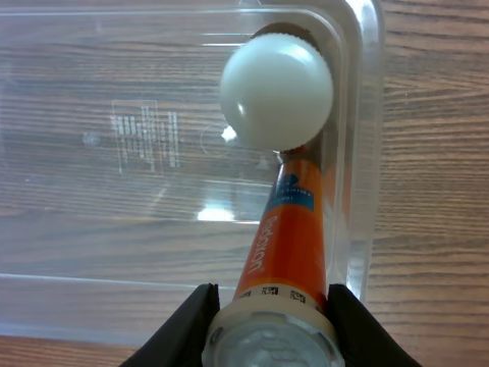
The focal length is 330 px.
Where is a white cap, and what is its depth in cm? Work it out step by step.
Location: (276, 80)
Edge pixels: (276, 34), (276, 150)
Apparent span = 150 - 34 = 116 px
Physical span ≈ 3.0 cm
Distance from the camera = focal length * physical span / apparent span = 330 * 3.0 / 116 = 8.5 cm
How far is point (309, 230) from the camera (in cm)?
11.5
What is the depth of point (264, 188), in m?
0.213
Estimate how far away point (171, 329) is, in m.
0.067
